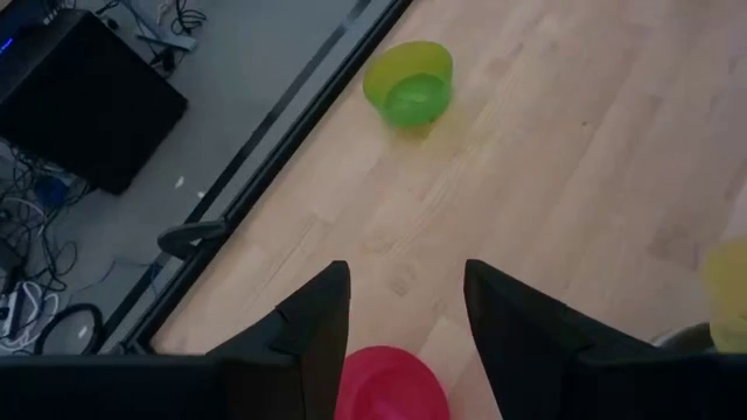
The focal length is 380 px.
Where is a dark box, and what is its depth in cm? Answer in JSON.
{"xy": [81, 105], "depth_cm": 163.2}
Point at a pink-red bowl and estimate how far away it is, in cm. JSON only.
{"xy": [391, 383], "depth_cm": 36.3}
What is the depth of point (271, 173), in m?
0.535
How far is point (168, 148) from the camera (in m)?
1.913
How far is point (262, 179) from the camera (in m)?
0.528
